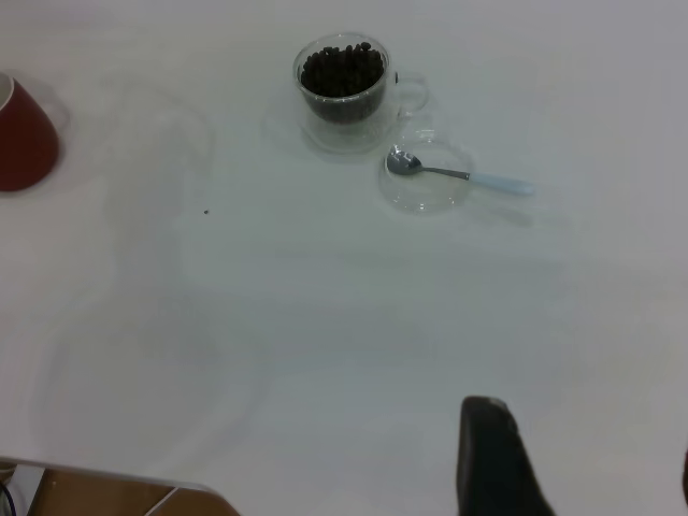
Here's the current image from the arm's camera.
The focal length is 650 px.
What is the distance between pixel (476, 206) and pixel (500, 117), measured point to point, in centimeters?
Roughly 10.8 centimeters.
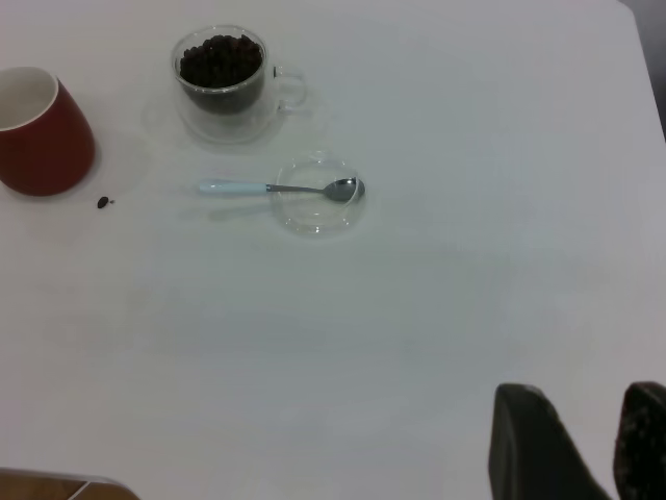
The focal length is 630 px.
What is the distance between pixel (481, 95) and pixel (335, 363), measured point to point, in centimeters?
Roughly 32.3 centimeters.
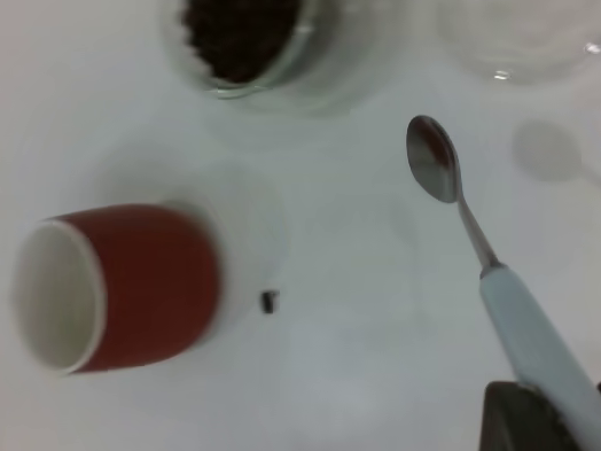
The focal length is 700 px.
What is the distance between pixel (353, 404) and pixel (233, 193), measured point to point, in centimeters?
Roughly 13.7 centimeters.
